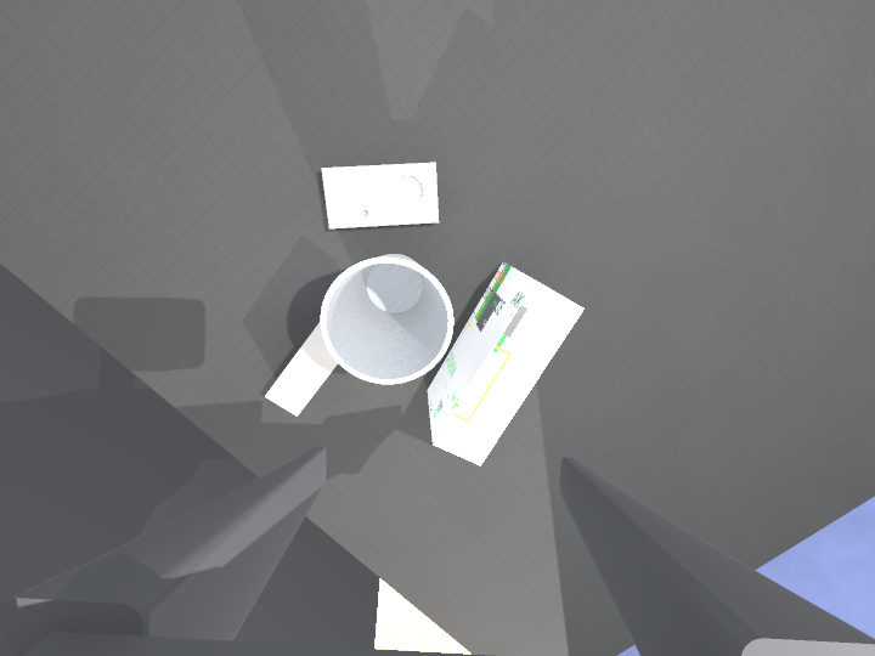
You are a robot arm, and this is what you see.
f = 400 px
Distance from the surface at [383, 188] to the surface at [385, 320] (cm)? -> 9
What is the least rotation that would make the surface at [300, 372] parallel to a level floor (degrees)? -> 0
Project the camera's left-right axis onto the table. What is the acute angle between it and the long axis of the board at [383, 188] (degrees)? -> 3
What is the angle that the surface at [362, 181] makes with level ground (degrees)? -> 0
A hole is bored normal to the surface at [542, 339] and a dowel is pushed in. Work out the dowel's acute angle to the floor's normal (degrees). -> 0
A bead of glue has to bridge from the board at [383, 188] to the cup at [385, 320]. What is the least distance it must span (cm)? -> 2
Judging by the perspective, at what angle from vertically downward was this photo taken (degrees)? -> 17
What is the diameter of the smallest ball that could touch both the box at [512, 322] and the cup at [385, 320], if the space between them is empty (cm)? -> 3
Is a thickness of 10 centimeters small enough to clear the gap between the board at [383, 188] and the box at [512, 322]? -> No
